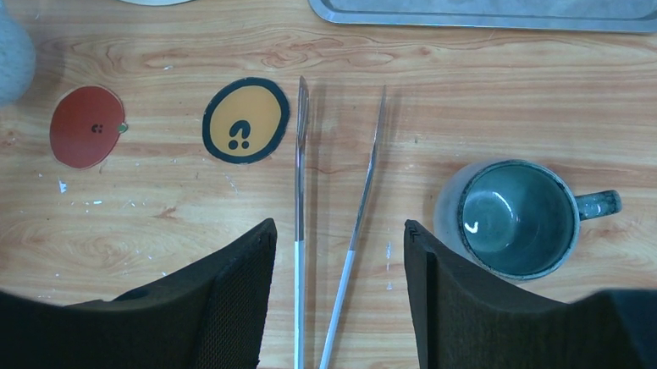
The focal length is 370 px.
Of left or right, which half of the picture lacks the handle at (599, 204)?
Left.

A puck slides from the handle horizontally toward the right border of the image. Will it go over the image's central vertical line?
No.

